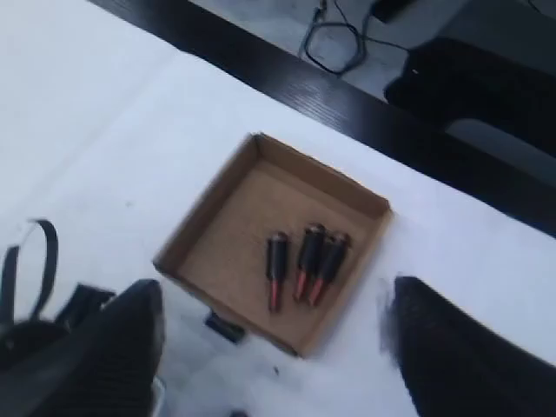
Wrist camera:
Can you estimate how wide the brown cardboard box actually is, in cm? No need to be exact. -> In reality, the brown cardboard box is 15 cm wide.
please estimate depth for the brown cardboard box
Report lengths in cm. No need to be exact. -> Along the camera's viewing axis, the brown cardboard box is 41 cm out.
